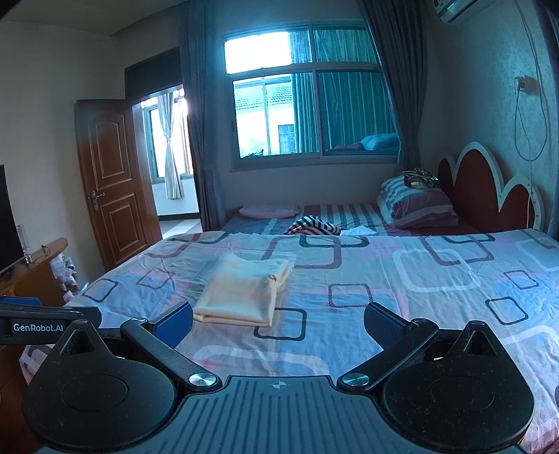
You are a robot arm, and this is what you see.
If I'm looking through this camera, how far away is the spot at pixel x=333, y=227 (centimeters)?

about 147.4 cm

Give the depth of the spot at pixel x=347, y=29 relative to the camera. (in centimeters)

about 185.6 cm

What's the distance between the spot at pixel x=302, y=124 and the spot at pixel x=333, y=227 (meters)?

about 1.407 m

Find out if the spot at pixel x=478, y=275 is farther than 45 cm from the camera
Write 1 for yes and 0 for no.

1

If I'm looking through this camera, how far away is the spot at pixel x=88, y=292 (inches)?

about 25.2 in

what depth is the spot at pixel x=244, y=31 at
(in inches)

about 77.8 in

